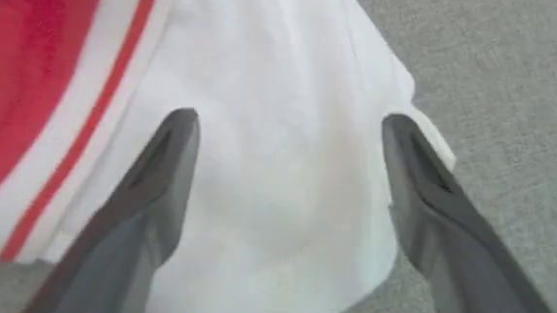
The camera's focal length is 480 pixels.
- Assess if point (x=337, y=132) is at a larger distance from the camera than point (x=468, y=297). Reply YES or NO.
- YES
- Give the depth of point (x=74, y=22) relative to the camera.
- about 0.125 m
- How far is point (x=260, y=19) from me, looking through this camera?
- about 0.131 m
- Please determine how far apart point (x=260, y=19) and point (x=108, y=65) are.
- about 0.044 m
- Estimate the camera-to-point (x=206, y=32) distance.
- about 0.132 m
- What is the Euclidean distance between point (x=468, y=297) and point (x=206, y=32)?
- about 0.094 m
